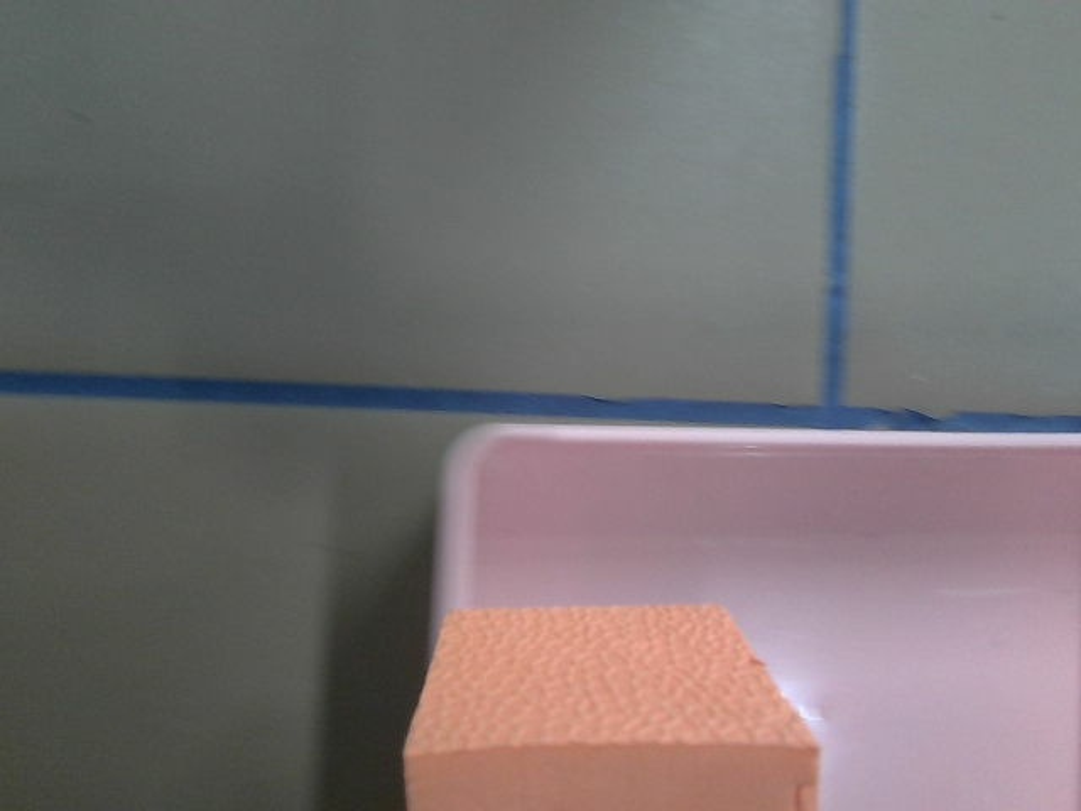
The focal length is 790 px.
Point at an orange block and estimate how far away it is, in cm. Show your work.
Position in the image: (644, 708)
Edges: (418, 708), (793, 708)
Size in pixels = 793 - 418 = 375 px
True size ~ 5.5 cm
Distance = focal length * true size / size in pixels = 790 * 5.5 / 375 = 11.6 cm
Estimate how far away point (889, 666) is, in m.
0.348
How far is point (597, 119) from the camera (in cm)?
34.0
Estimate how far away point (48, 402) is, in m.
0.315
